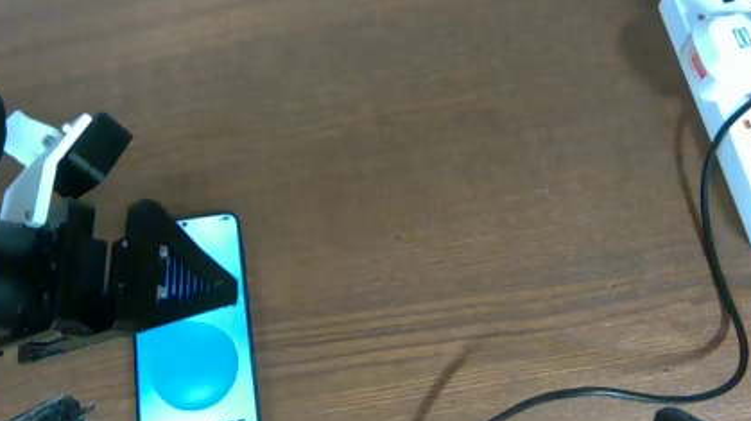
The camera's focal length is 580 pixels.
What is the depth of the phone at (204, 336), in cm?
37.8
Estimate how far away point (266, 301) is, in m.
0.397
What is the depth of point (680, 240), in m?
0.386
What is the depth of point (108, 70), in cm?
47.6
